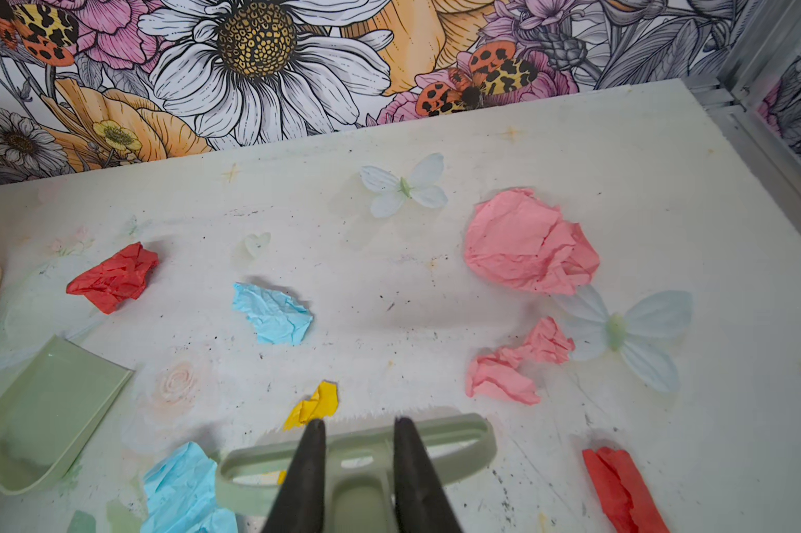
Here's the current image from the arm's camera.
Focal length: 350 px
Query: If you slide a sheet of paper up over the printed photo from its bottom edge, which of the big pink scrap at (528, 243) or the blue scrap at (184, 493) gets hidden first?
Result: the blue scrap
Query: Suppose the photo fades out column by column, beginning on the left. Is the red scrap at (621, 487) gone before the middle of the picture?
Result: no
Query: Sweeping your eyes across from the left edge, would the blue scrap at (184, 493) be seen after or before the midpoint?
Result: before
Query: Moving a pointer leftward across the image, is the big pink scrap at (528, 243) reached after the blue scrap at (184, 493)?
Result: no
Query: Which way would a fan aimed from the small pink scrap at (514, 363) at the yellow scrap at (313, 403) push the air, left or right as seen by the camera?
Result: left
Query: Suppose this photo were printed on window glass so it reads correctly from indoors. Seen from indoors, is the small pink scrap at (514, 363) to the left or right of the yellow scrap at (313, 403)?
Result: right
